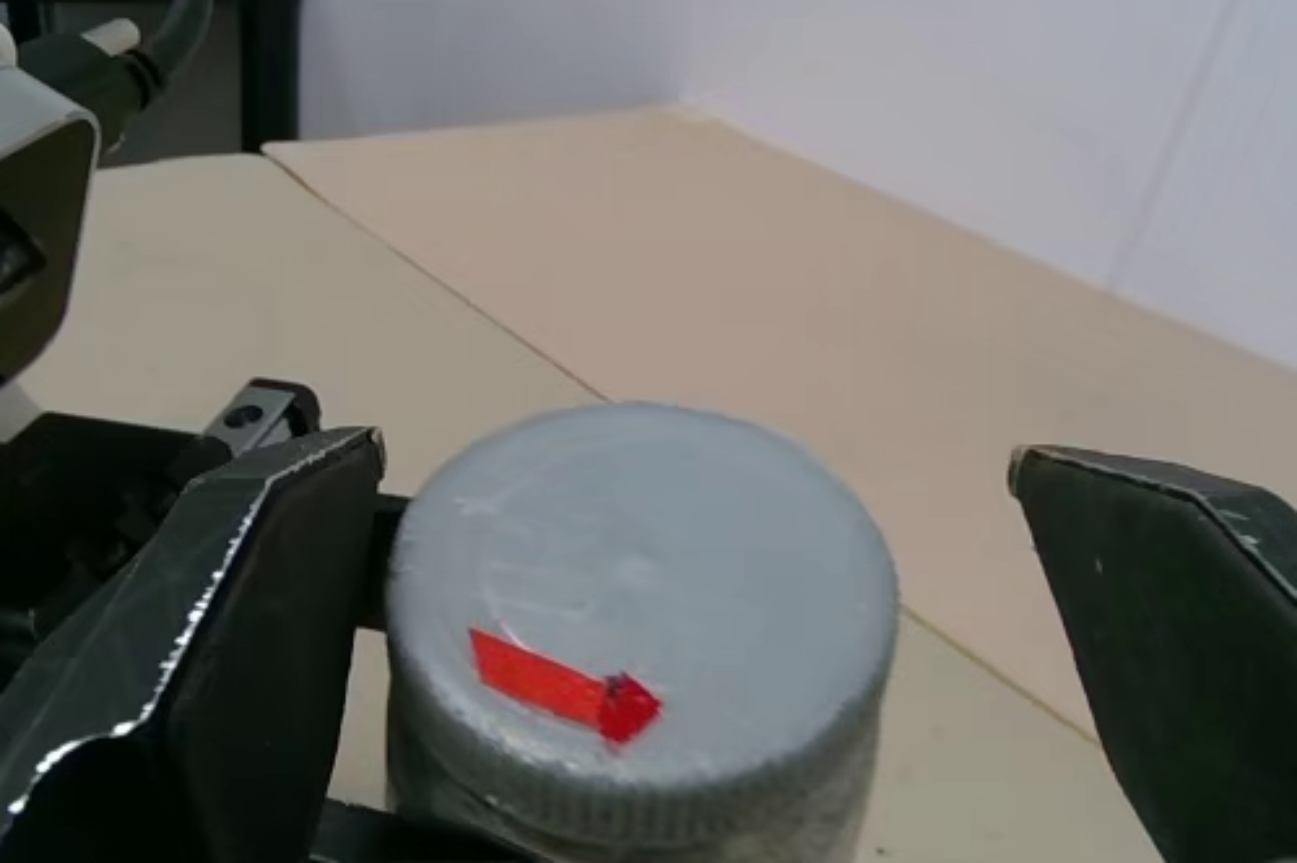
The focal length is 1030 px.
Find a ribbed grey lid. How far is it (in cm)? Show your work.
Position in the image: (664, 547)
Edge pixels: (388, 623), (895, 623)
Span in the image = 895 - 388 = 507 px
Physical span: about 4.8 cm
Distance = focal length * physical span / span in the image = 1030 * 4.8 / 507 = 9.8 cm
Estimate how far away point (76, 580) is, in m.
0.121
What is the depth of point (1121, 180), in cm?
66.7
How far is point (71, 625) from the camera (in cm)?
6.3
